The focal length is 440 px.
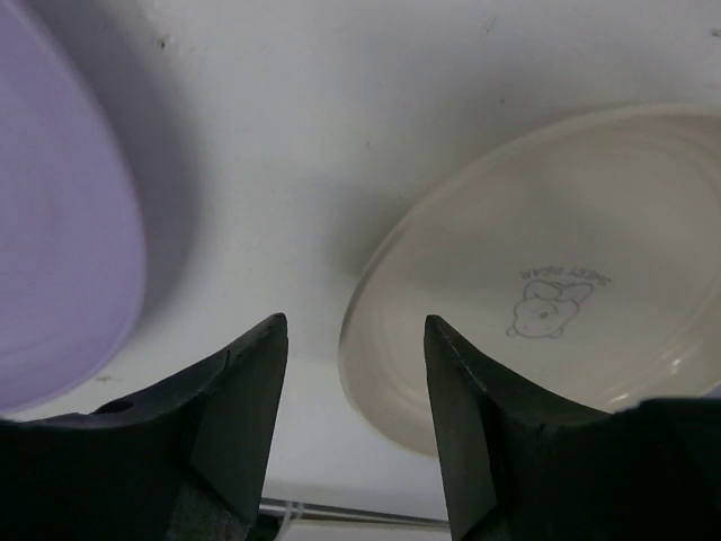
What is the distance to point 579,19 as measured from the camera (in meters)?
0.133

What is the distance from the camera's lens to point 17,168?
0.137 meters

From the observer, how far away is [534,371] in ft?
0.771

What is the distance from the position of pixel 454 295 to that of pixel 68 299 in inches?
6.12

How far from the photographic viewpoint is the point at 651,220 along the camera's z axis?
0.594 feet

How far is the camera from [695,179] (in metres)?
0.169

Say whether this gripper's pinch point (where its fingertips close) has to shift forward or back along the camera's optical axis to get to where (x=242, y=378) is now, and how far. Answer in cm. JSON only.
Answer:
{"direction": "back", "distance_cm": 5.4}

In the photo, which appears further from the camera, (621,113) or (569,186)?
(569,186)

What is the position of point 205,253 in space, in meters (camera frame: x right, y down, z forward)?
(-0.063, -0.006, 0.170)

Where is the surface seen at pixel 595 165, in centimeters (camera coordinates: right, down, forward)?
(8.4, -3.8, 16.3)

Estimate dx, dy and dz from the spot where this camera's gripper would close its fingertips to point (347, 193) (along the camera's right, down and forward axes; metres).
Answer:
(-0.003, -0.046, 0.012)

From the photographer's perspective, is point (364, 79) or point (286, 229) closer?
point (364, 79)

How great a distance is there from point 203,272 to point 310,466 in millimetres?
164

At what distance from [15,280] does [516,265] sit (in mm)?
197

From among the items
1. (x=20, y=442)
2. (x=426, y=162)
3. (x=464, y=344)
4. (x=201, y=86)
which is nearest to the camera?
(x=20, y=442)

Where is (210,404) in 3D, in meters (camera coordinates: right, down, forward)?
(-0.028, 0.024, 0.077)

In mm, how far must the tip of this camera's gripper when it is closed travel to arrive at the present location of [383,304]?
46

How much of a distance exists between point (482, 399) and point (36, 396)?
18.0 centimetres

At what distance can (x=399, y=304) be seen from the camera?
0.641 ft

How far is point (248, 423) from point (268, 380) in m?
0.020

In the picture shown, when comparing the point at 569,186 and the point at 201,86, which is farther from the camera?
the point at 569,186

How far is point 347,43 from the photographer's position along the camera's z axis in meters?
0.130

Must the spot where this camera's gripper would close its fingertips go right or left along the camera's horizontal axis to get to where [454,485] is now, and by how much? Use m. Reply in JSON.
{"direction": "right", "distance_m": 0.023}

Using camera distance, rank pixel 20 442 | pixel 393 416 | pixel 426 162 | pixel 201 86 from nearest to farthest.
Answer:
pixel 20 442 → pixel 201 86 → pixel 426 162 → pixel 393 416

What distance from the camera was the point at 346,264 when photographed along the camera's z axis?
0.182 meters

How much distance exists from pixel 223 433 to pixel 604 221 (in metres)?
0.164

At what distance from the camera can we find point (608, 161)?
0.162 metres
